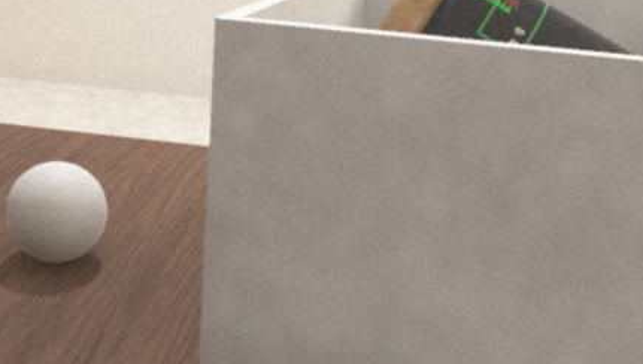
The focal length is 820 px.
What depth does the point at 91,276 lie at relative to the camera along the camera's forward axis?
45.5 cm

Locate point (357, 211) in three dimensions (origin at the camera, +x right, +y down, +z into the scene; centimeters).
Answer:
(1.2, 1.0, 29.6)

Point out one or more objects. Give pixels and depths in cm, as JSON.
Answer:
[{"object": "ball", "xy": [55, 212], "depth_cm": 43.6}]

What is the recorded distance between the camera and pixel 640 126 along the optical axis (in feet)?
0.878

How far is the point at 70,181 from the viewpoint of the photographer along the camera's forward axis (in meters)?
0.446

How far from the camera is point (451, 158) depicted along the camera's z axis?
0.929ft

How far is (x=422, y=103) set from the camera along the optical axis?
11.00 inches

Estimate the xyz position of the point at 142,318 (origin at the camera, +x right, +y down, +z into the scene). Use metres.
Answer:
(-0.093, 0.071, 0.418)

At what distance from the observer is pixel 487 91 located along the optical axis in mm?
274

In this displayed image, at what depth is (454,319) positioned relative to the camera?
0.988ft

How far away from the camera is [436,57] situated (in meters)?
0.274
